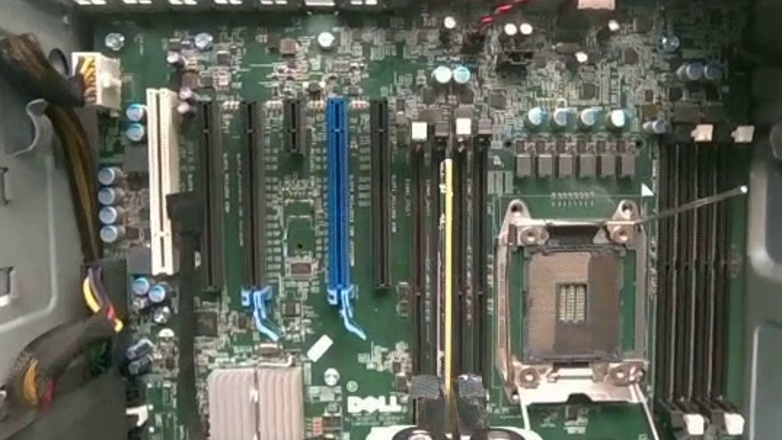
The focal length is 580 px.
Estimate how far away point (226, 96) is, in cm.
27.8
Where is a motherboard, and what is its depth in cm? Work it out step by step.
Position in the image: (430, 185)
Edges: (107, 244), (745, 223)
Size in the image = √((745 − 107)² + (244 − 223)²) = 638 px
Actual size ≈ 32.1 cm
Depth = focal length × actual size / size in the image = 580 × 32.1 / 638 = 29.2 cm
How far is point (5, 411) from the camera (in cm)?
20.5
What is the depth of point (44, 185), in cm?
24.5
